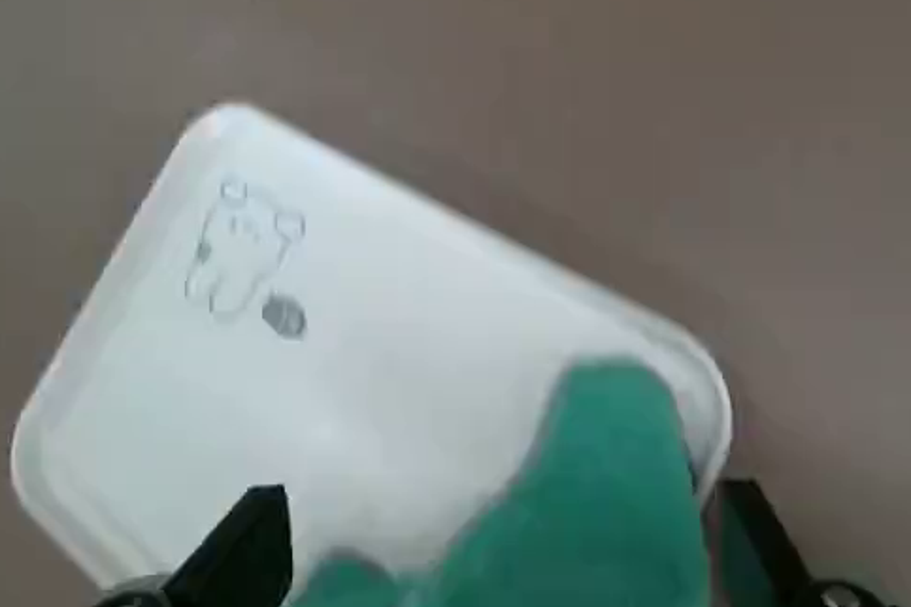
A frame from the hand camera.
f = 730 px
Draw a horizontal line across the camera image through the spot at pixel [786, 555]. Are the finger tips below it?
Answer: No.
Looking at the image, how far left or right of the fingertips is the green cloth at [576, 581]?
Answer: Right 1.7 cm.
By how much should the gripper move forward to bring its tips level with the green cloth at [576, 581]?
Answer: 7.8 cm.
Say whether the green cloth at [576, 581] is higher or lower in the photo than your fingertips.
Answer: Lower.
